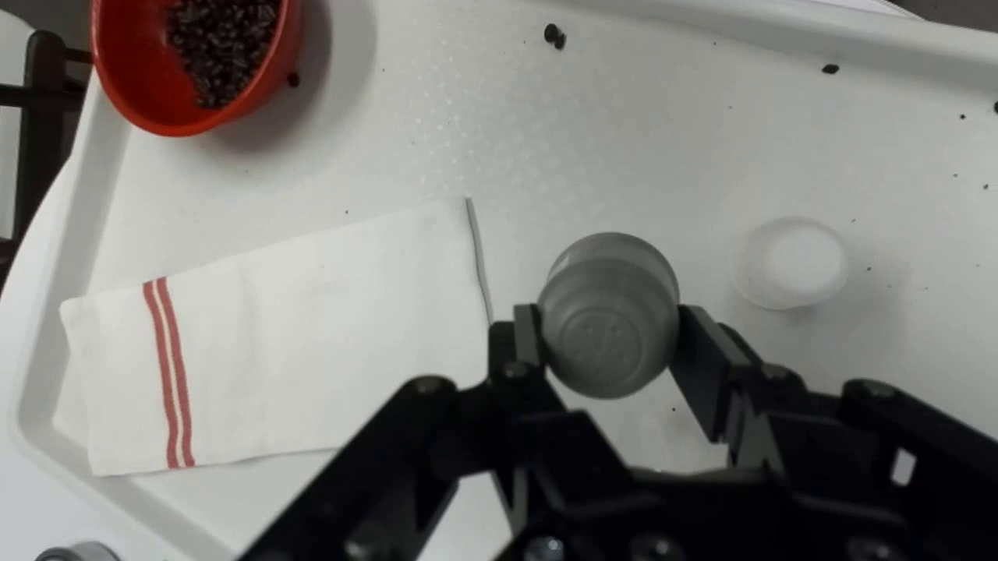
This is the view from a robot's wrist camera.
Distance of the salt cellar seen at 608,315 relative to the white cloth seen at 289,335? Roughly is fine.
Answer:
30 centimetres or so.
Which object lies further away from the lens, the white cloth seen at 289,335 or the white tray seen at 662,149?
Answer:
The white cloth lies farther out.
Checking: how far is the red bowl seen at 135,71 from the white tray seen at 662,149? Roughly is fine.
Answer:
Roughly 36 centimetres in a straight line.
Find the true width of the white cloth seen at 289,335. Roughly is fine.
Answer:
About 14 centimetres.
